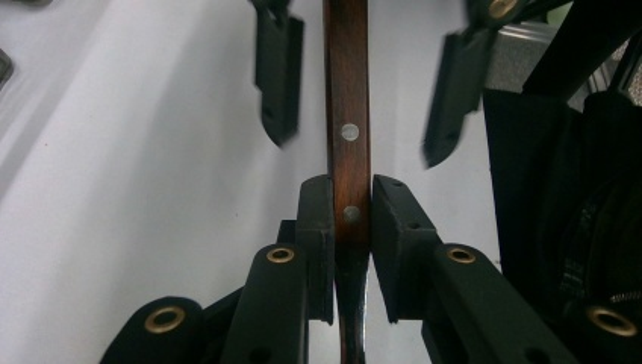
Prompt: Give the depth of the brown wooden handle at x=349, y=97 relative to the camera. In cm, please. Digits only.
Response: 9.4

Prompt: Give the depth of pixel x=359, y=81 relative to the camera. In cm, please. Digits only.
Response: 9.3

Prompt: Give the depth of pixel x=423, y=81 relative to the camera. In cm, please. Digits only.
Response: 19.9

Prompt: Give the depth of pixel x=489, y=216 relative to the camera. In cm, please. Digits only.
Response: 16.8

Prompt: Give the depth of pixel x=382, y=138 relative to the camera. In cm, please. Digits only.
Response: 18.0

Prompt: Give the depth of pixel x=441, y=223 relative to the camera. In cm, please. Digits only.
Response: 16.4

